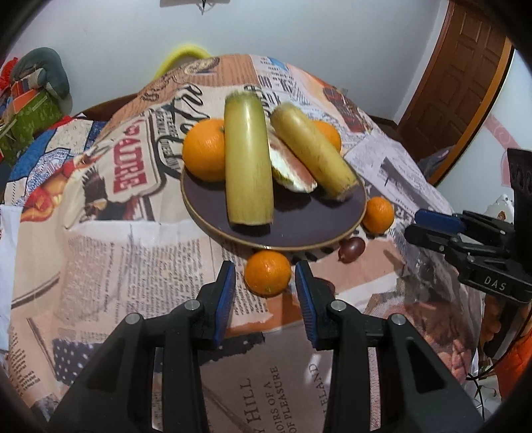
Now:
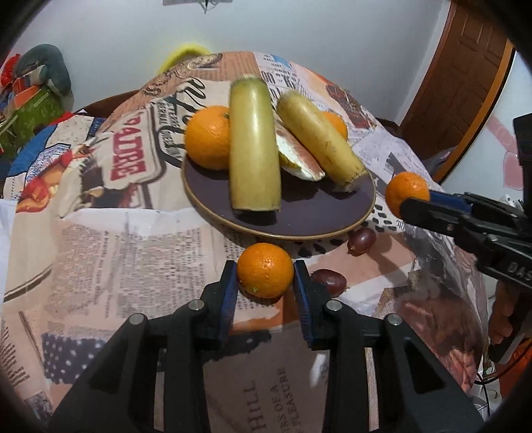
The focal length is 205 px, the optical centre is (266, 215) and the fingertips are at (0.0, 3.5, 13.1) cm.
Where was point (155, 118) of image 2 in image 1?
[154, 128]
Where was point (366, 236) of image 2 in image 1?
[356, 245]
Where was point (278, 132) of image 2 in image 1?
[272, 146]
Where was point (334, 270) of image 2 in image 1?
[324, 278]
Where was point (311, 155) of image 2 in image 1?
[304, 165]
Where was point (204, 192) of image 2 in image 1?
[203, 205]
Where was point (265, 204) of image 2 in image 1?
[259, 218]
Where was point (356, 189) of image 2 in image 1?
[348, 197]
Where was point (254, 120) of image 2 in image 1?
[248, 136]
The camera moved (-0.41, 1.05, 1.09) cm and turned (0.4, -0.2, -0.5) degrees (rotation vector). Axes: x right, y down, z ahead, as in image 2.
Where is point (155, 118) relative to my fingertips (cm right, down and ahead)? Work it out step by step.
In image 1: (154, 128)
Lens distortion: too large to triangulate
Depth ≈ 22.7 cm
Right of the camera ≈ -15.2 cm
Down from the camera ≈ -13.1 cm
From the fingertips = (right, down, depth) - fingertips = (-15.2, -13.1, 22.7) - (0.0, 3.5, 13.1) = (-15.2, -16.6, 9.6) cm
Would the fingertips close on that exact spot? no
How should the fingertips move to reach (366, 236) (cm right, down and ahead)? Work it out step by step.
In image 1: (356, 245)
Lens distortion: small
Without the rotation = (356, 245) rotated by (-0.4, 0.2, 0.5) degrees = (357, 247)
Disparity in y = 247 - 236 = 11 px
Pixels from centre = 247 - 215 = 32 px
Depth = (focal length · move down - pixels from centre · move ahead) / disparity = (205 · 1.05 - 32 · 1.09) / 11 = (215.25 - 34.88) / 11 = 180.37 / 11 = 16.4 cm
Right of the camera ≈ 8.8 cm
Down from the camera ≈ 1.9 cm
From the fingertips = (right, down, depth) - fingertips = (8.8, 1.9, 16.4) - (0.0, 3.5, 13.1) = (8.8, -1.6, 3.3) cm
Would the fingertips close on that exact spot? no
